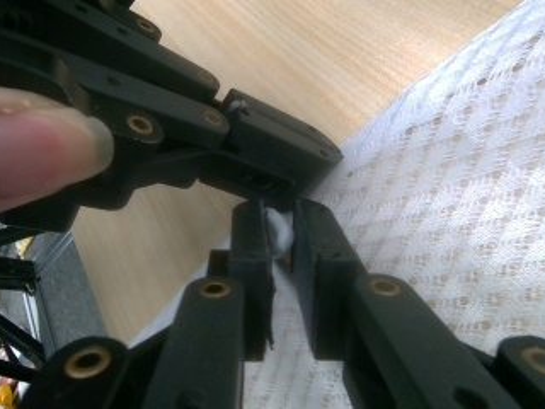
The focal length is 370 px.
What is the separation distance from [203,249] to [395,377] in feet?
0.303

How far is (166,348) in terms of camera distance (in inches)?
2.45

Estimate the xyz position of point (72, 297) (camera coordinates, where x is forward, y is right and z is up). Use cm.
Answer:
(104.8, -59.1, -27.4)

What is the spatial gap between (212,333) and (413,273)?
0.063m

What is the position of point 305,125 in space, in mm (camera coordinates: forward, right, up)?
(116, 10, 25)

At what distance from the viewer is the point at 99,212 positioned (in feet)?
0.576

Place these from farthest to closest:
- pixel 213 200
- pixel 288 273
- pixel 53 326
pixel 53 326, pixel 213 200, pixel 288 273

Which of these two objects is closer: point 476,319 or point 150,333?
point 476,319

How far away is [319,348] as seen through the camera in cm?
9.1

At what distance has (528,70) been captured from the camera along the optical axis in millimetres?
104

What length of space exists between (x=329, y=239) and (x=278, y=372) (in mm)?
51

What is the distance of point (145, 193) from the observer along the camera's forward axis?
16.3cm

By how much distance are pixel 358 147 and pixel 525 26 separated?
2.18 inches

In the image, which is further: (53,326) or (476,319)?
(53,326)

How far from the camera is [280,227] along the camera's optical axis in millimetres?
112

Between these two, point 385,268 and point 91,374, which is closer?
point 91,374

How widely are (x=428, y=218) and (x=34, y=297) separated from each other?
1303 millimetres

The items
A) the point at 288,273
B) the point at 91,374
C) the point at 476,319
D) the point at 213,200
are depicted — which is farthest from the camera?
the point at 213,200

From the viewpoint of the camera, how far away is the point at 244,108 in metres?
0.092

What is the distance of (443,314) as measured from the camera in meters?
0.100

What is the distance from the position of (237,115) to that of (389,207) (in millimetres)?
54

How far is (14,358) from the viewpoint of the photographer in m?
1.095

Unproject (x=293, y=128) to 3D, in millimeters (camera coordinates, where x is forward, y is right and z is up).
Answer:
(104, 6, 21)
